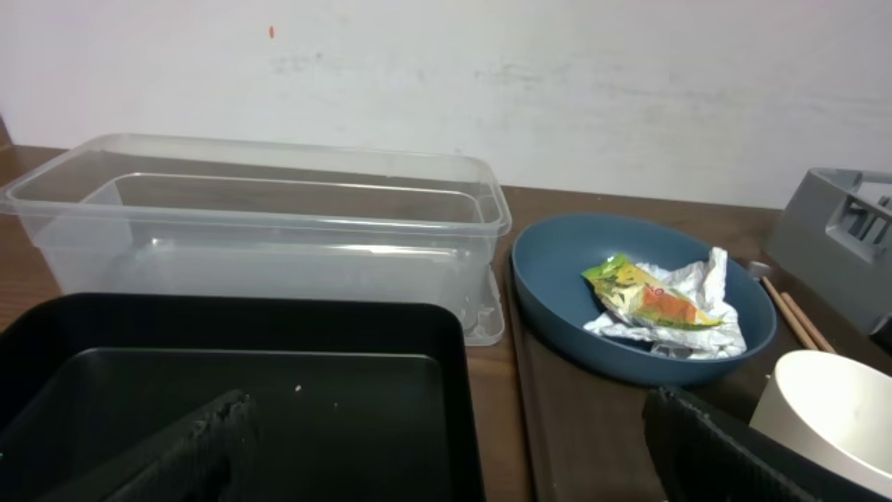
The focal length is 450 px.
To set a cup down as far from the black tray-bin at pixel [239, 347] as possible, which side of the image should it go on, right or left? right
Hit the small white cup at pixel [829, 405] sideways toward the nearest side edge of the frame. Which way is that, right or left? right
